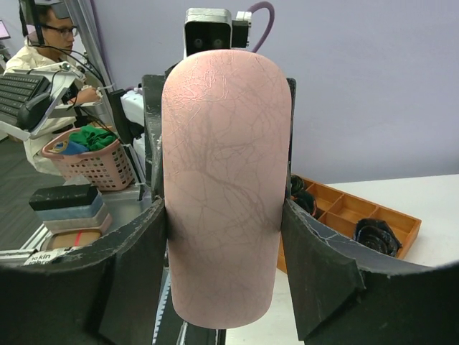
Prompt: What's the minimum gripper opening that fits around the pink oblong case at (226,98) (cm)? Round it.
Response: 6

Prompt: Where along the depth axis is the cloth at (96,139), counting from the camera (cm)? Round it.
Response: 90

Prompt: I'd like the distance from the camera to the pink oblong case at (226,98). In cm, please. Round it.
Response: 12

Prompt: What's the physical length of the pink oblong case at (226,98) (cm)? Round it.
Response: 14

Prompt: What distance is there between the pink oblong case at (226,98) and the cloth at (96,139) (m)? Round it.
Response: 0.89

